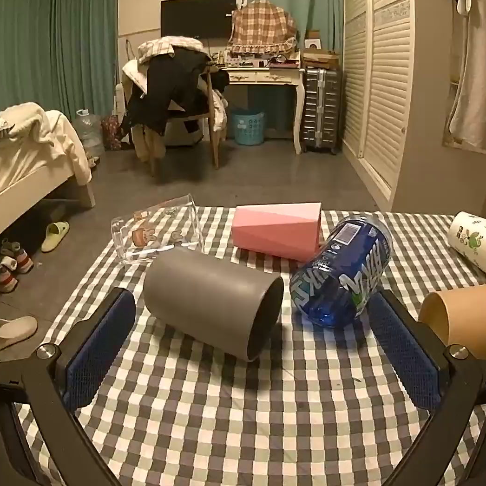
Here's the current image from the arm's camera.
I'm curious, is the pink cup @ x=276, y=231 narrower than 5 inches?

yes

The grey cup @ x=213, y=301 stays put; to reach it, must the pink cup @ x=276, y=231 move farther from the camera or closer to it?

closer

To get the white printed cup @ x=480, y=240 over to the blue bottle, would it have to go right or left in the image?

left

For the white printed cup @ x=480, y=240 to end up at the pink cup @ x=276, y=231, does it shift right or left?

left

If the robot picked up the grey cup @ x=213, y=301, which horizontal direction would it need to carry it to reach the blue bottle?

right

